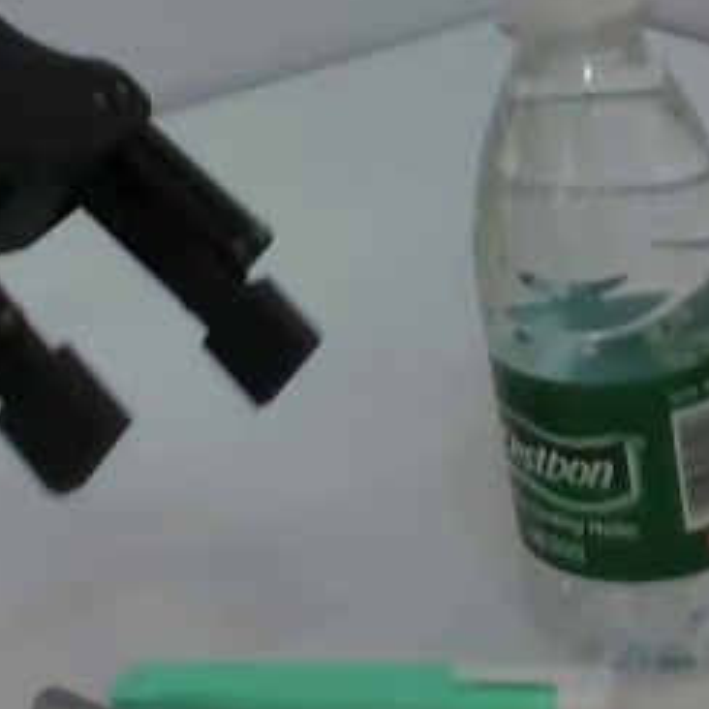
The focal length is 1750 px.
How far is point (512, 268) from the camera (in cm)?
39.6
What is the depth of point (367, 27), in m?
0.980
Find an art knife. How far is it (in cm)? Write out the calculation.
Location: (361, 693)
Edges: (112, 689), (611, 700)
Size in the image = sqrt((611 - 112)**2 + (700 - 689)**2) = 499 px
Actual size ~ 12.3 cm
Depth = focal length * actual size / size in the image = 1750 * 12.3 / 499 = 43.1 cm
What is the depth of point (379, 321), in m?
0.645
